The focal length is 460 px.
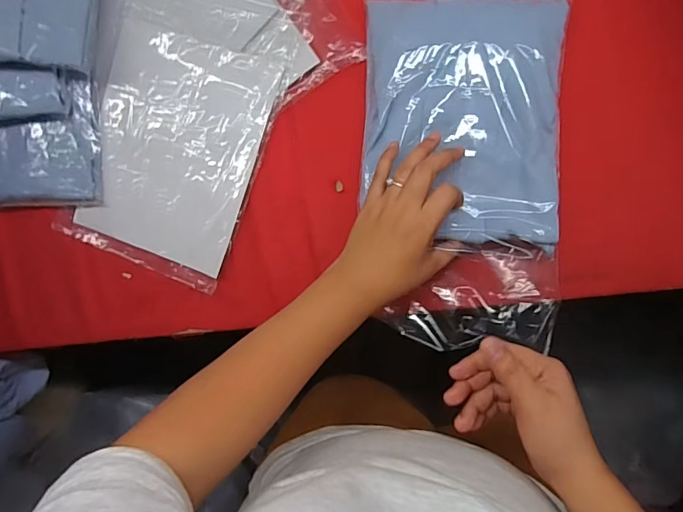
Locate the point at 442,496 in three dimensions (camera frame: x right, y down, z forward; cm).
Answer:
(6.6, 15.5, 30.0)

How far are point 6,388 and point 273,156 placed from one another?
0.512 m

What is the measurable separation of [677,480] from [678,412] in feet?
0.573

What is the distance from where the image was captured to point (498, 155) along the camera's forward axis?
0.454 m

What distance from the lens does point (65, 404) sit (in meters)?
0.839

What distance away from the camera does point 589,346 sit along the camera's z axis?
1152 mm

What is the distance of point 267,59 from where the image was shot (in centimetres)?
51.0

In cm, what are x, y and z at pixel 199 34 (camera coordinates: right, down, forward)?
(-16.2, -25.6, 52.1)

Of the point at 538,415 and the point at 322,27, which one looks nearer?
the point at 538,415

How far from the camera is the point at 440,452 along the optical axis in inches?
15.31

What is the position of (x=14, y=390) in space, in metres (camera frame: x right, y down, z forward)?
(-0.461, 0.188, 0.682)

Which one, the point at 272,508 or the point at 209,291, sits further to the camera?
the point at 209,291

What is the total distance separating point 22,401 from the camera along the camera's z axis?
2.253 ft

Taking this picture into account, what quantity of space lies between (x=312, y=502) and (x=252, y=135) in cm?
38.6

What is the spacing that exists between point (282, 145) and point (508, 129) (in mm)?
248

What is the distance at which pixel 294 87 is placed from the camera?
50.9 cm

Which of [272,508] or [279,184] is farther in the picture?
[279,184]

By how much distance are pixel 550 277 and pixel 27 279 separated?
0.629 meters

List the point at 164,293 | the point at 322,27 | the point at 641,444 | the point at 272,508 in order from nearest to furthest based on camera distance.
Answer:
the point at 272,508 < the point at 322,27 < the point at 164,293 < the point at 641,444

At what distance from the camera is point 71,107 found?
0.538 metres

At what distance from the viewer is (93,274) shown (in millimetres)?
585

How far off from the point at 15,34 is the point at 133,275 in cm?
28.5

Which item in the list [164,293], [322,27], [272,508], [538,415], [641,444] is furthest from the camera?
[641,444]
